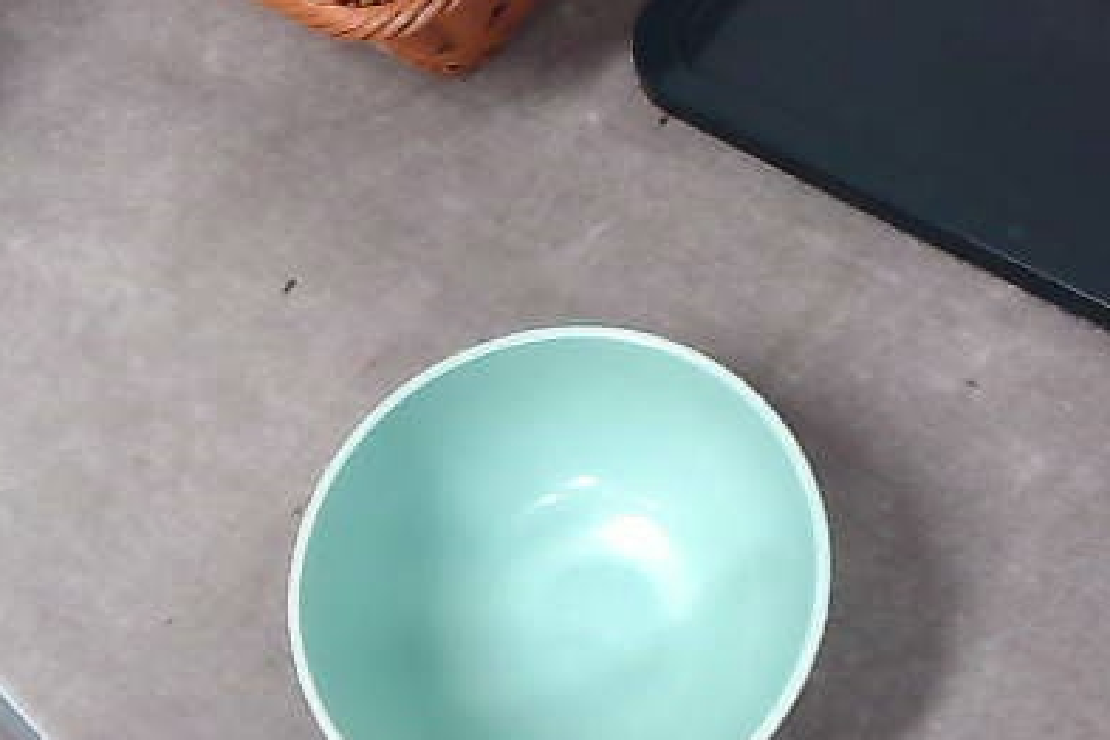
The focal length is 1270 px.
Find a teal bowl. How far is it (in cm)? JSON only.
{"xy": [563, 557], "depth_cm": 32.7}
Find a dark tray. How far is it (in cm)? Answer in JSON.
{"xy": [989, 49], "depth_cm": 33.7}
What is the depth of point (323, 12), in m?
0.348
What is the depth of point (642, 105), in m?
0.373
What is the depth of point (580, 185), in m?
0.371
